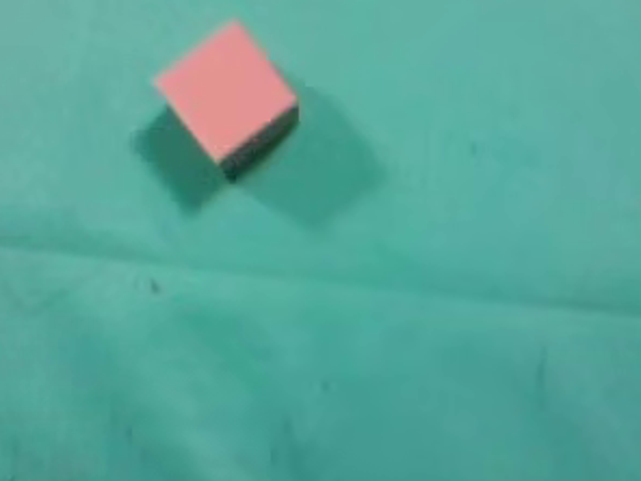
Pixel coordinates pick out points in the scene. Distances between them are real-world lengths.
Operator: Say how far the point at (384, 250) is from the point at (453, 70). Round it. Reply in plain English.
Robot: It comes to 6 cm.
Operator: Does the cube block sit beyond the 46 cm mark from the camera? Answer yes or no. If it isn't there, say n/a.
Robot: No
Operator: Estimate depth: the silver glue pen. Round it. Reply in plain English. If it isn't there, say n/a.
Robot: n/a
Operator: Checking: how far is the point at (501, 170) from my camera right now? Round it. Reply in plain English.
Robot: 33 cm.
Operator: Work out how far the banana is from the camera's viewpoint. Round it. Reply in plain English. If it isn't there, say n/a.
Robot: n/a
